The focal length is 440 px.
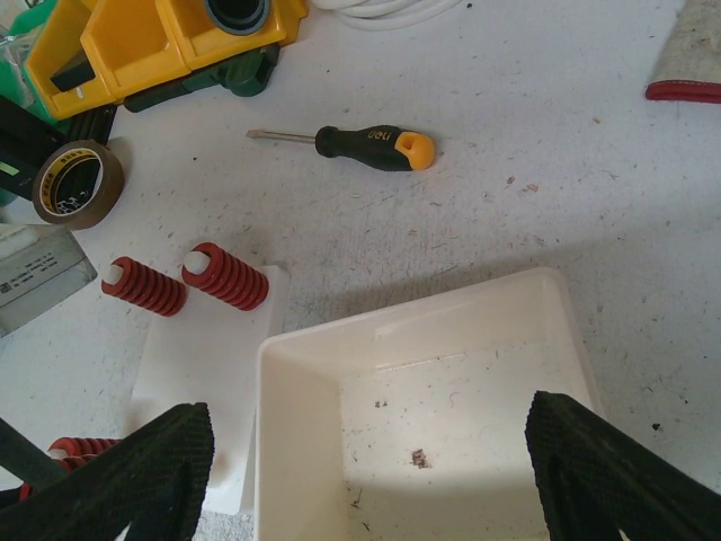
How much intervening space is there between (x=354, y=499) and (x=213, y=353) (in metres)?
0.139

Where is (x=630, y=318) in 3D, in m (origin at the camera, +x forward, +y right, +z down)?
(0.213, 0.134, 0.024)

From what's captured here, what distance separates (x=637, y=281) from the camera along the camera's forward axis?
218mm

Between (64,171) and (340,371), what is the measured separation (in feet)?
1.402

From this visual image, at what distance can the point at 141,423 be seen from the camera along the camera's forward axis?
0.306 metres

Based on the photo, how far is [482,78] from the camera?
0.312 meters

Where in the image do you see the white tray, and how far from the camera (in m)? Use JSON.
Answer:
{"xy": [428, 395], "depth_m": 0.241}

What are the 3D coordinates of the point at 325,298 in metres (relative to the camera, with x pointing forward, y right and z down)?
(0.299, -0.022, 0.020)

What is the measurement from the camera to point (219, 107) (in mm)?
448

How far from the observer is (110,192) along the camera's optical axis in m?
0.460

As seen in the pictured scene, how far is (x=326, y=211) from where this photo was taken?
32.9 cm

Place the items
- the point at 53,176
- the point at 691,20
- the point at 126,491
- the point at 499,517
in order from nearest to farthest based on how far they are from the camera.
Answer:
the point at 126,491 < the point at 499,517 < the point at 691,20 < the point at 53,176

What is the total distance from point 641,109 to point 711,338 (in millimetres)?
136

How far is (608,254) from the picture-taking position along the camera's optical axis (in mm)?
229

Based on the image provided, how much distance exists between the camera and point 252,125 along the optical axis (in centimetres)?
41.1

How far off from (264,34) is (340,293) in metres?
0.267

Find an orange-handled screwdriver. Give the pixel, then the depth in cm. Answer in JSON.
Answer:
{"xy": [361, 145], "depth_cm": 30.7}

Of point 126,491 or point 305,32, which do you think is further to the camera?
point 305,32

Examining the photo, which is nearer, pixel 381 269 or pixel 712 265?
pixel 712 265
